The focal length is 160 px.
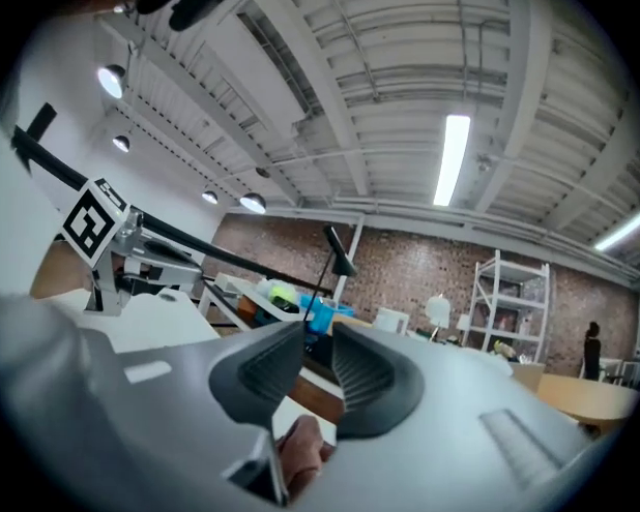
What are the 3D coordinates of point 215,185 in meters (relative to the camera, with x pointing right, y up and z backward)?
(-3.787, 2.526, -4.725)

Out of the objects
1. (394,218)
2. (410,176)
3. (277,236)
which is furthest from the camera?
(277,236)

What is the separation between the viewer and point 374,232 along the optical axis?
2.81 meters

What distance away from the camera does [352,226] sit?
306.3cm

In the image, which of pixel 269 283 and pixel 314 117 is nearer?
pixel 269 283

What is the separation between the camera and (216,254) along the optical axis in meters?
0.98

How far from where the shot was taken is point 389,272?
246.7cm

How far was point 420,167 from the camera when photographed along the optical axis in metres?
1.82

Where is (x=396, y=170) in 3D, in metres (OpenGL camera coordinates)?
(1.185, 1.319, -2.085)

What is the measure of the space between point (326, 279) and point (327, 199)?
1.61 meters

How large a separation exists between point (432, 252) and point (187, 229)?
22.192 ft

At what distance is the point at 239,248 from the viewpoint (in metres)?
4.46

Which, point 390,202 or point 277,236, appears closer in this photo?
point 390,202

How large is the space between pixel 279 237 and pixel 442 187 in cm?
345.7

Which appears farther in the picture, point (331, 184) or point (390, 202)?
point (331, 184)

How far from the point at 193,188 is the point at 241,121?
12.177 feet

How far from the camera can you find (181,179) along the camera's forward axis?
147.35 inches

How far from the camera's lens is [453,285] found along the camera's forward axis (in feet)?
6.42

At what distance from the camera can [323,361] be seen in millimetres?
461

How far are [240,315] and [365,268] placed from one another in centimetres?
234.5

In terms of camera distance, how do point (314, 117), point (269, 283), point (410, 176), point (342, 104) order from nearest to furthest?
1. point (269, 283)
2. point (342, 104)
3. point (314, 117)
4. point (410, 176)

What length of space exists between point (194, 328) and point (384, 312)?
0.97 m

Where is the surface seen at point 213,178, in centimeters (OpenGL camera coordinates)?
(-362.0, 261.2, -434.0)
